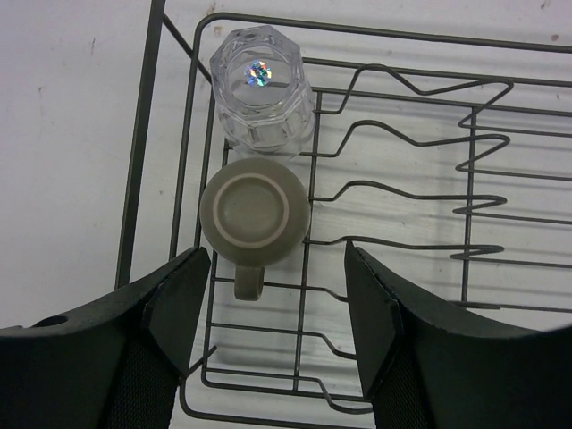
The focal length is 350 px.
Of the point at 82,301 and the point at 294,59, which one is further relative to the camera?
the point at 82,301

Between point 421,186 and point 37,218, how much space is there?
0.292 metres

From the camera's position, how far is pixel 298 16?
10.63 inches

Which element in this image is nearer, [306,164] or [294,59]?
[294,59]

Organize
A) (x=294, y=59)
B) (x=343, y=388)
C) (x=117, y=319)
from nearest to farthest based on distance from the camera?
(x=117, y=319), (x=294, y=59), (x=343, y=388)

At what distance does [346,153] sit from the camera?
0.263m

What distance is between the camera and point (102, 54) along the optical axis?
0.883ft

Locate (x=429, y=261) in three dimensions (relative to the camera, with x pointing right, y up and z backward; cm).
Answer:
(10.2, -3.3, -25.7)

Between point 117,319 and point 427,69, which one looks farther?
point 427,69

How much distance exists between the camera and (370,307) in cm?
10.3

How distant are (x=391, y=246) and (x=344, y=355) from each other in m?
0.087

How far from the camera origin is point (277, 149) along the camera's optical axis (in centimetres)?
21.7

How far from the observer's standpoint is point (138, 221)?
26.1 centimetres

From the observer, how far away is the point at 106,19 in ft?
0.888

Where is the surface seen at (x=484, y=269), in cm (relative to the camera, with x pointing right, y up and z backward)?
(14.3, -3.9, -25.7)

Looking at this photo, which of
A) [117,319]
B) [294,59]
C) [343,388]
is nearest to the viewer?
[117,319]

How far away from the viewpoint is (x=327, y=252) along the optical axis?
0.258 m

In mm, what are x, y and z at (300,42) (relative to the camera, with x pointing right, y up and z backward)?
(7, 136, -269)

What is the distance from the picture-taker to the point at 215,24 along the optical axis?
0.271 meters

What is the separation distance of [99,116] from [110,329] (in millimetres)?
243

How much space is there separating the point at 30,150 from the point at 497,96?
354 millimetres

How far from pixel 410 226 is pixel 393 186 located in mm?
33

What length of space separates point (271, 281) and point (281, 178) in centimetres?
9.7
